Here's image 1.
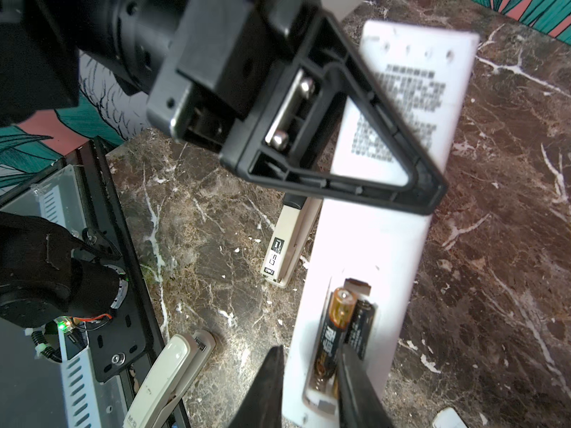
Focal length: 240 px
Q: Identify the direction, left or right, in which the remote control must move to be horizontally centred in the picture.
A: left
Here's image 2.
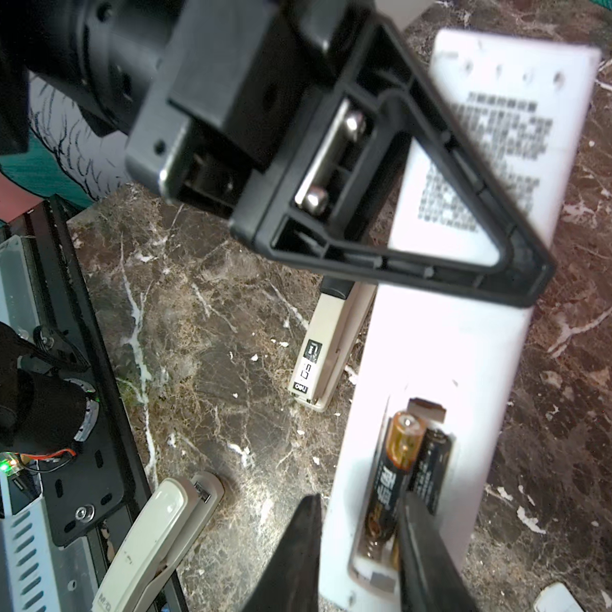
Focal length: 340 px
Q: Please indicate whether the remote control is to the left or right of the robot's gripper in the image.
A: right
